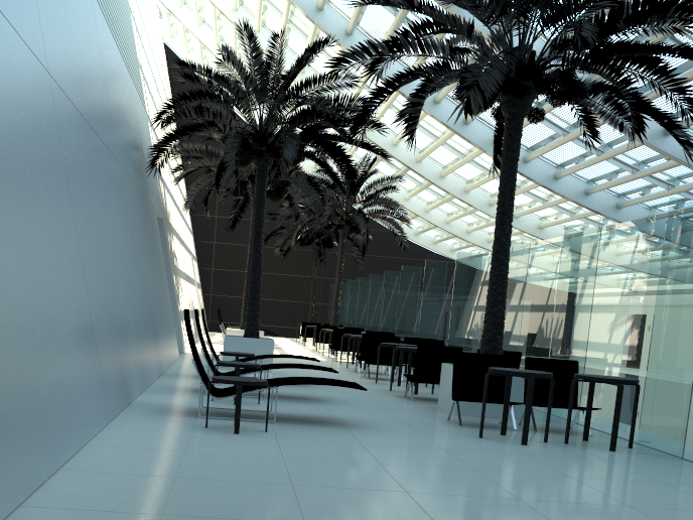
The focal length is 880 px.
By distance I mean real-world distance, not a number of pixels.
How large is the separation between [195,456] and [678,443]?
5296mm

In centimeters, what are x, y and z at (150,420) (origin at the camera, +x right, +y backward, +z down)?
(-199, -870, 161)

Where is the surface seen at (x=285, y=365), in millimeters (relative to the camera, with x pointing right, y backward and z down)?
(-862, -12460, 1485)

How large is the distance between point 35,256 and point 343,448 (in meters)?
3.24

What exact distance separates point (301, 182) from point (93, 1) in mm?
9235

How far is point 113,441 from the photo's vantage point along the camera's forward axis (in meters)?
7.18

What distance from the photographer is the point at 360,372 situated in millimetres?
19667

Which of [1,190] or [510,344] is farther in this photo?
[510,344]

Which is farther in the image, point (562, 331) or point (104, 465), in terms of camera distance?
point (562, 331)

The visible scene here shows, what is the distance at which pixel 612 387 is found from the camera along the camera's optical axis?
1117cm

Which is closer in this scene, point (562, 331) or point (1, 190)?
point (1, 190)

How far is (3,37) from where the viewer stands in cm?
664

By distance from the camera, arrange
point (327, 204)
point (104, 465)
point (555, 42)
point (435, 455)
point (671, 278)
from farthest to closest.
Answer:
1. point (327, 204)
2. point (555, 42)
3. point (671, 278)
4. point (435, 455)
5. point (104, 465)

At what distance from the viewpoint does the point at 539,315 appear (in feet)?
46.5

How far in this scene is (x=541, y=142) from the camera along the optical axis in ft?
79.1

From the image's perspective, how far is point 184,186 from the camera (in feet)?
134

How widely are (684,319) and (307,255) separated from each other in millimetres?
33896

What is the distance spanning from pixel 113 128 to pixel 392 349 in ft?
25.3

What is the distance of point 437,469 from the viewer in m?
7.23

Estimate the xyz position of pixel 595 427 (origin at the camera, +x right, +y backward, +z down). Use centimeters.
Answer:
(325, -1149, 218)

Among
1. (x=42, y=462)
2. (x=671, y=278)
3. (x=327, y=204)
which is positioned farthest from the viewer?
(x=327, y=204)

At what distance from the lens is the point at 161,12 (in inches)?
1630

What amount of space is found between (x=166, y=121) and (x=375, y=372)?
7117 mm
